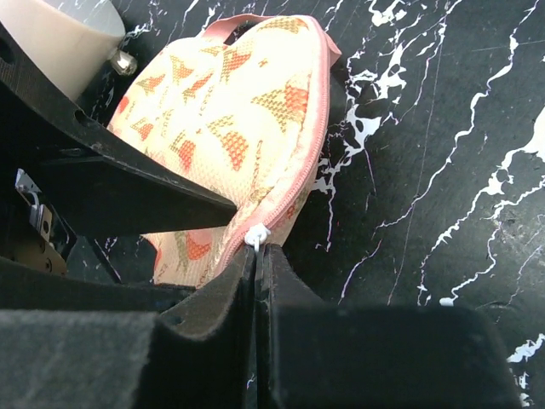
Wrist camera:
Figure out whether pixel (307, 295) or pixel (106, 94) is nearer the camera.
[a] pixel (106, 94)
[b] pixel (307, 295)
[b] pixel (307, 295)
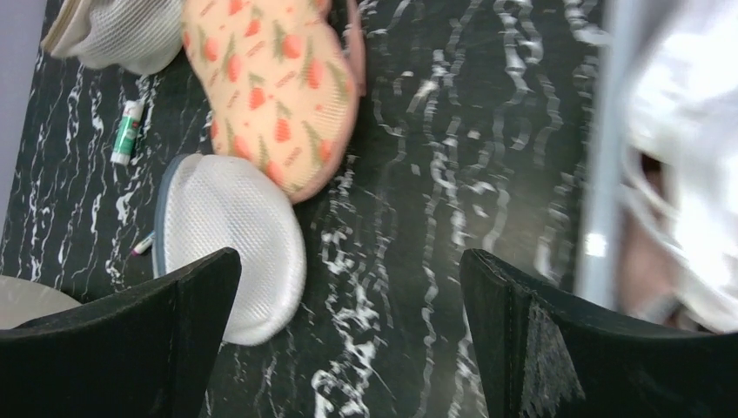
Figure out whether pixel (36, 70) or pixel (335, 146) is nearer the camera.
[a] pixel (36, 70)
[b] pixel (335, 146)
[b] pixel (335, 146)
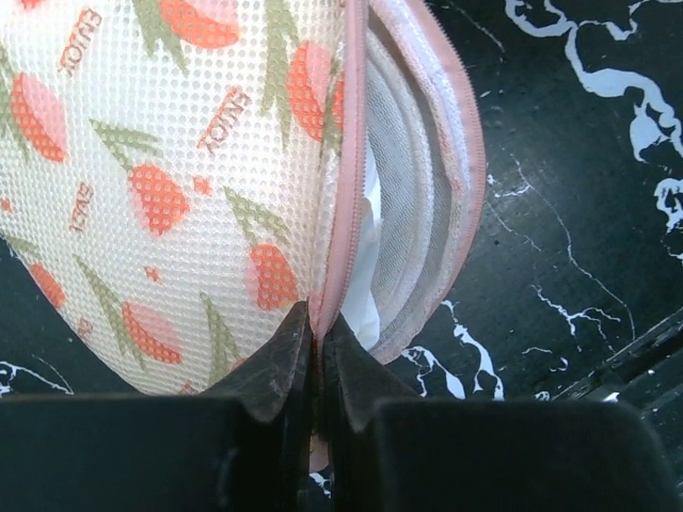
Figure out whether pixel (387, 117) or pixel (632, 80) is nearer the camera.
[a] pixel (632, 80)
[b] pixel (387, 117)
[b] pixel (387, 117)
